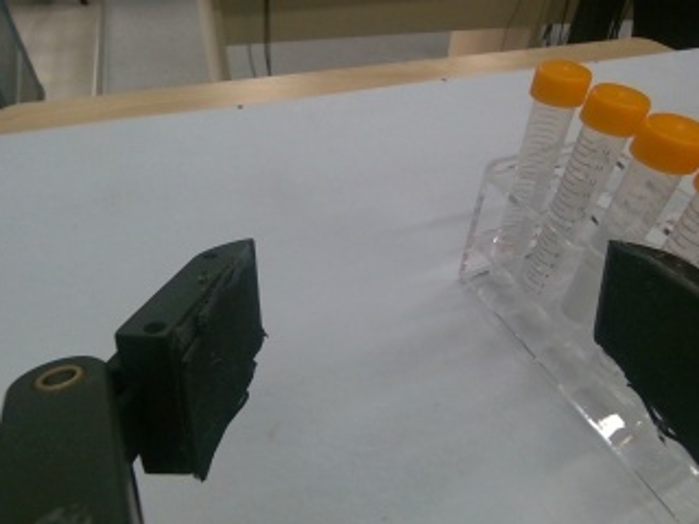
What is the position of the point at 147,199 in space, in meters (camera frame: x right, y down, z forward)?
(-0.127, -0.039, 0.307)

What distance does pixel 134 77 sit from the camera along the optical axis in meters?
2.07

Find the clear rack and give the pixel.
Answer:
(525,300)

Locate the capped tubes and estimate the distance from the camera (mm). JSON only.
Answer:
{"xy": [669, 180], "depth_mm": 141}

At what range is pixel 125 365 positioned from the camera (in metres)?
0.07

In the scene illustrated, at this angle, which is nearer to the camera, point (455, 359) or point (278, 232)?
point (455, 359)

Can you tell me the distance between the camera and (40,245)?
10.83 inches

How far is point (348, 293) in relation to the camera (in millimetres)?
252

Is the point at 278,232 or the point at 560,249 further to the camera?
the point at 278,232

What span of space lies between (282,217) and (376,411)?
0.14 metres

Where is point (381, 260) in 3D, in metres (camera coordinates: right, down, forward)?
(0.018, -0.001, 0.270)

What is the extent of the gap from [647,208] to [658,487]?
111 millimetres

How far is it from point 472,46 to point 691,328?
88.94 inches

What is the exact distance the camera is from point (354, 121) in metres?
0.39

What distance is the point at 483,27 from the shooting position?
167.2 cm

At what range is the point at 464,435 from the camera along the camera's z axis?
0.19m

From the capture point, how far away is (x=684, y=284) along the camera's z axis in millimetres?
74

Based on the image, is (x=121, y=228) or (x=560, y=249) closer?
(x=560, y=249)

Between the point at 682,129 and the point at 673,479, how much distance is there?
13.5cm
